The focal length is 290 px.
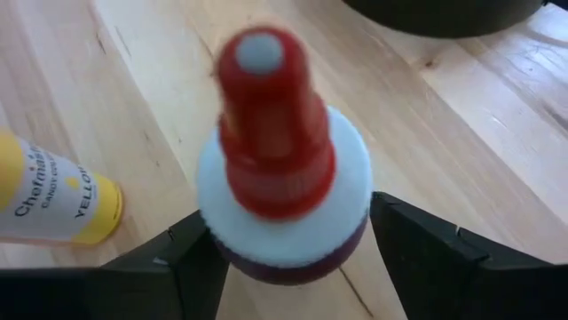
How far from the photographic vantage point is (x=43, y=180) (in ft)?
0.307

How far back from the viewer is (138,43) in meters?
0.174

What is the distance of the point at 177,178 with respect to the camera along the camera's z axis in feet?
0.469

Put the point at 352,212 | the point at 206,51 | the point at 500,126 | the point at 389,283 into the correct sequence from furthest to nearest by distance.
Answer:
1. the point at 206,51
2. the point at 500,126
3. the point at 389,283
4. the point at 352,212

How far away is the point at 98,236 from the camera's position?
125mm

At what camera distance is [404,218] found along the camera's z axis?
0.293 ft

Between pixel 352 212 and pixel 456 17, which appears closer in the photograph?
pixel 352 212

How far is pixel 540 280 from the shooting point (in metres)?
0.049

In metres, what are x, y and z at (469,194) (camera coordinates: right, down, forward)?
(0.087, 0.017, 0.133)

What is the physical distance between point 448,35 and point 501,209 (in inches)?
3.86

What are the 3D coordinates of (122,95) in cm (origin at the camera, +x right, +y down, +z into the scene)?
(-9.0, -3.5, 16.2)

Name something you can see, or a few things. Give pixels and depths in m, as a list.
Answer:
- yellow food coloring bottle (53,200): 0.097 m
- small food coloring bottle (280,160): 0.053 m

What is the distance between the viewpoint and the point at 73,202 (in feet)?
0.348

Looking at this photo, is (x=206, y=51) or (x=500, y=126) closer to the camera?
(x=500, y=126)

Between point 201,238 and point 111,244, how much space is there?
0.089 metres

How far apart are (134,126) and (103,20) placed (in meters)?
0.083

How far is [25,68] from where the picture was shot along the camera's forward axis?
0.563 ft

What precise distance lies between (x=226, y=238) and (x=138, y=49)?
154 millimetres
